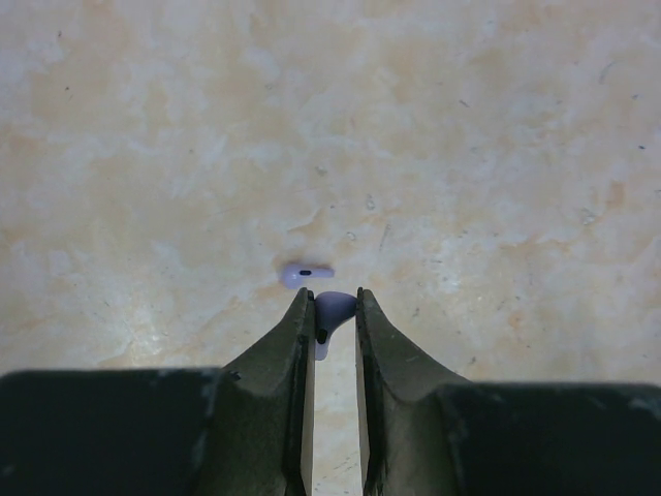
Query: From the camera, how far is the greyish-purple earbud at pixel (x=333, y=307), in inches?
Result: 5.8 inches
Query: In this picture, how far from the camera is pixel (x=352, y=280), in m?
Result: 0.269 meters
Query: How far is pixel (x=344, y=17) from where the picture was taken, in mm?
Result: 257 millimeters
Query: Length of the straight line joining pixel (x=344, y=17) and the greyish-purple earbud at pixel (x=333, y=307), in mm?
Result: 202 millimeters
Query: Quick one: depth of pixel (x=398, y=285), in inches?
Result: 10.7 inches
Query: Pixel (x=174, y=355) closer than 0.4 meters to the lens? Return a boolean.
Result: true
